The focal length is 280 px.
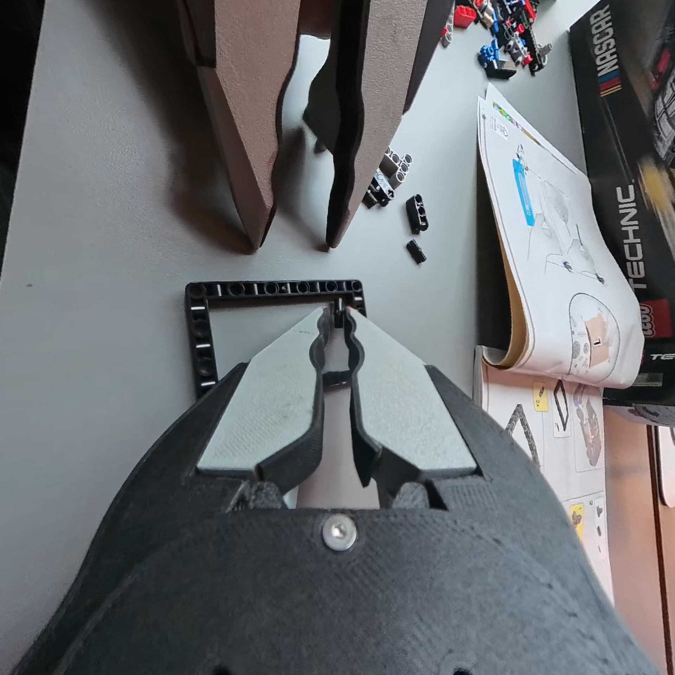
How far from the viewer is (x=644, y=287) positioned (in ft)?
0.987

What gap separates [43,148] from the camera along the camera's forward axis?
4.13 inches

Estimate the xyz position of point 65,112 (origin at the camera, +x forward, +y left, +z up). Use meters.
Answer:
(0.109, 0.104, 0.087)

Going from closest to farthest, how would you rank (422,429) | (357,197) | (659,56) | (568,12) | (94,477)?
(422,429)
(94,477)
(357,197)
(659,56)
(568,12)

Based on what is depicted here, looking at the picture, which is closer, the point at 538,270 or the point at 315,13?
the point at 315,13

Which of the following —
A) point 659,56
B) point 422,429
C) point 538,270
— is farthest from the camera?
point 659,56

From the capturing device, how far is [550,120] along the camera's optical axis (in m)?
0.299

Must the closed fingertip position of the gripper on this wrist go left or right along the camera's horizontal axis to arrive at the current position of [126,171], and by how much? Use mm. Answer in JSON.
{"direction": "left", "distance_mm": 87}

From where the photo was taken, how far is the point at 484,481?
0.203 feet

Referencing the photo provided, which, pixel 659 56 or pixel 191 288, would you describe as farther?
pixel 659 56

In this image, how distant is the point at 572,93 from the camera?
330mm

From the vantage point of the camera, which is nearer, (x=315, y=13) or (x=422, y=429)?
(x=422, y=429)

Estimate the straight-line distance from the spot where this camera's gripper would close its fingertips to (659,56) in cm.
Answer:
43.0

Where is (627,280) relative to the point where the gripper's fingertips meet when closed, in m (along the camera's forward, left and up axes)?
(0.159, -0.319, 0.049)

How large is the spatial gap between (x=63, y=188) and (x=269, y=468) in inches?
5.11

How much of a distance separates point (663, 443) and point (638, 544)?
0.463 ft

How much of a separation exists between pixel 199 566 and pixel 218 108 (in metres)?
0.121

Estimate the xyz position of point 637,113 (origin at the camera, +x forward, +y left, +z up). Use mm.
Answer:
(295, -312, 233)

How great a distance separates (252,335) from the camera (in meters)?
0.135

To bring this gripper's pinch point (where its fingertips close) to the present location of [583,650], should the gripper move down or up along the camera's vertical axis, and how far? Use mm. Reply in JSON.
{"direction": "down", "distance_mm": 56}

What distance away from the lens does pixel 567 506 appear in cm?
24.5

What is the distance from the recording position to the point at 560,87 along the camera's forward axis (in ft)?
1.043

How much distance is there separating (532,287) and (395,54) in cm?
16.6

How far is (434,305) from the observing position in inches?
7.70

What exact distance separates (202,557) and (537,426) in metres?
0.265

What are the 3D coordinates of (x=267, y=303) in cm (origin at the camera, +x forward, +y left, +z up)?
(14.0, 3.5, 1.7)

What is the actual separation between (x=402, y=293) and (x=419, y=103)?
144mm
